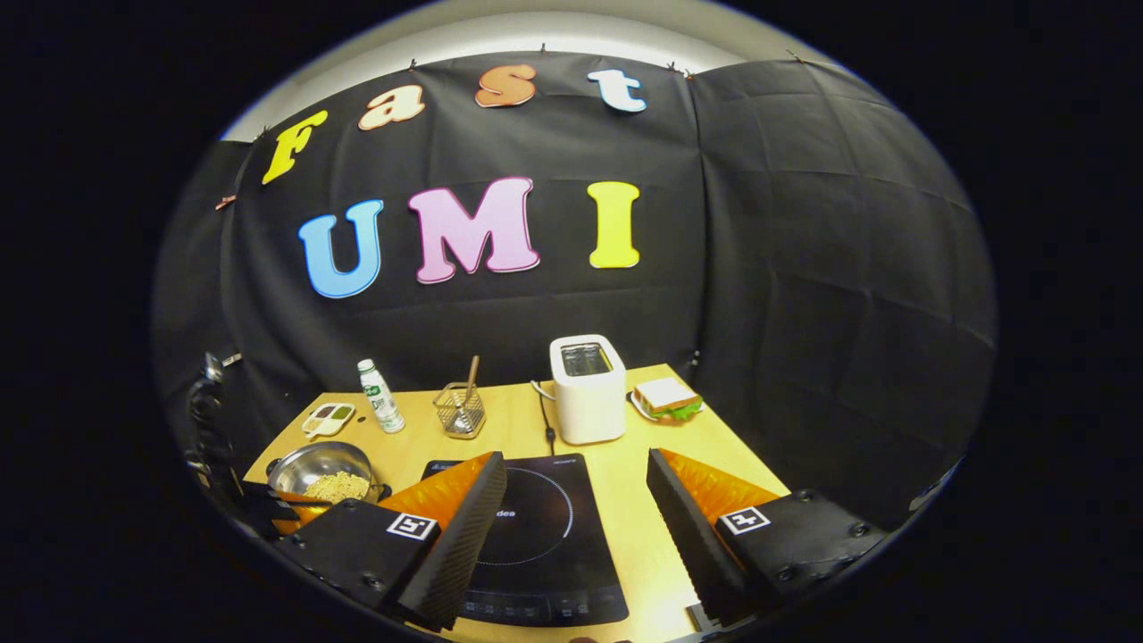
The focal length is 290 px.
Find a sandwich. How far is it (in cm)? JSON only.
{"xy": [664, 396], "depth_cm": 59.0}
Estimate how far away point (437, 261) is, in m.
0.801
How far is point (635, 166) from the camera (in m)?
0.880
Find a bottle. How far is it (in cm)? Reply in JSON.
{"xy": [375, 387], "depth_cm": 54.5}
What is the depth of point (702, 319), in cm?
114.3
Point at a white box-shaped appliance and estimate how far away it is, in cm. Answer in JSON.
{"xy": [585, 376], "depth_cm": 49.8}
